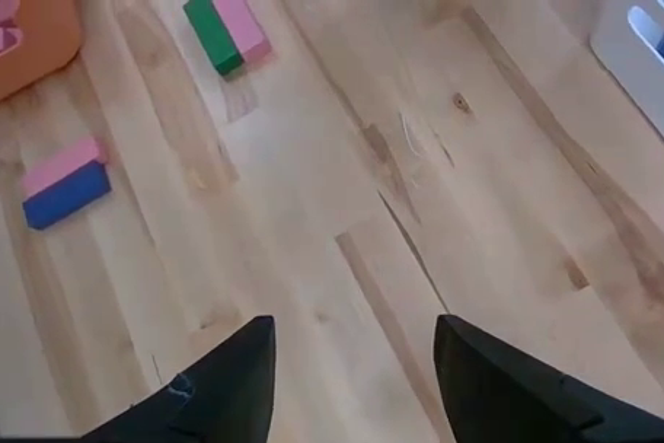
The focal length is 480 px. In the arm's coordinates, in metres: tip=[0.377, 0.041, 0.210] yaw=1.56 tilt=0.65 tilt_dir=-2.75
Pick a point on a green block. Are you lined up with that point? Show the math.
Green block: pixel (211, 35)
Spot straight below the gripper: (430, 360)
Offset right in the picture ~ -0.162 m
Offset up in the picture ~ 0.263 m
Picture right, in the arm's axes = (cos(yaw), sin(yaw)) = (cos(1.56), sin(1.56)) = (0.011, 1.000)
Picture up, in the arm's axes = (-sin(yaw), cos(yaw)) = (-1.000, 0.011)
Move = offset right * picture right + offset up * picture up = -0.162 * (0.011, 1.000) + 0.263 * (-1.000, 0.011) = (-0.265, -0.159) m
New position = tip + move = (0.377, 0.041) + (-0.265, -0.159) = (0.112, -0.118) m
Length of the move = sqrt((-0.265)**2 + (-0.159)**2) = 0.309 m
Lined up (within 0.02 m)? 0.309 >= 0.02, so no
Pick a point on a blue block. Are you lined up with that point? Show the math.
Blue block: pixel (82, 187)
Spot straight below the gripper: (430, 360)
Offset right in the picture ~ -0.276 m
Offset up in the picture ~ 0.142 m
Picture right, in the arm's axes = (cos(yaw), sin(yaw)) = (cos(1.56), sin(1.56)) = (0.011, 1.000)
Picture up, in the arm's axes = (-sin(yaw), cos(yaw)) = (-1.000, 0.011)
Move = offset right * picture right + offset up * picture up = -0.276 * (0.011, 1.000) + 0.142 * (-1.000, 0.011) = (-0.145, -0.274) m
New position = tip + move = (0.377, 0.041) + (-0.145, -0.274) = (0.232, -0.233) m
Length of the move = sqrt((-0.145)**2 + (-0.274)**2) = 0.310 m
Lined up (within 0.02 m)? 0.310 >= 0.02, so no
